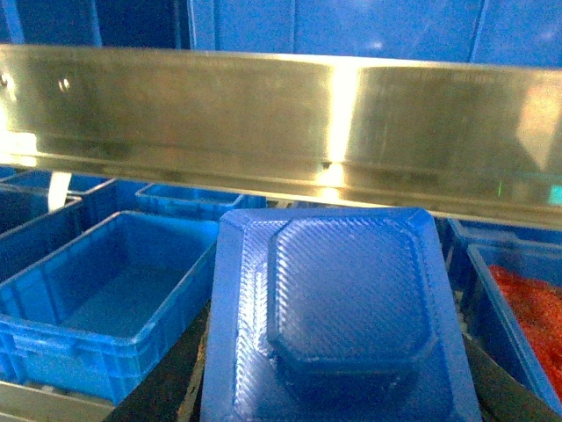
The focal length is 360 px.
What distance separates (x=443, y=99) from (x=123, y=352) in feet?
1.797

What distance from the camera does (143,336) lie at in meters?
0.538

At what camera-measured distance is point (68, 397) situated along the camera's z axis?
60.8 centimetres

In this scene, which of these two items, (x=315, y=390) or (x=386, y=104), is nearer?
(x=315, y=390)

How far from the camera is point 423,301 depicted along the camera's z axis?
2.55 inches

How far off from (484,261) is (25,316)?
100.2 centimetres

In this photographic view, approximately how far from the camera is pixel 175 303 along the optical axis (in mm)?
638

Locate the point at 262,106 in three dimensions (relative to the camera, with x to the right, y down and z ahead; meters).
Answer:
(-0.019, -0.076, 0.243)

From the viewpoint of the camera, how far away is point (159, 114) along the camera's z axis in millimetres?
261

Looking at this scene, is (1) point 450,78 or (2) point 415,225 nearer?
(2) point 415,225

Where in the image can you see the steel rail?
[281,123]

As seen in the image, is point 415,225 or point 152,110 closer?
point 415,225

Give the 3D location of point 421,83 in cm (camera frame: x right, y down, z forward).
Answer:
(8.2, -8.2, 21.7)

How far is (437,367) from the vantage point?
61 mm

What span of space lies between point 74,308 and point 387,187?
82.1 centimetres

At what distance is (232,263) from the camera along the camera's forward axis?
0.069 metres

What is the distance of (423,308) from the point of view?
6.4 centimetres
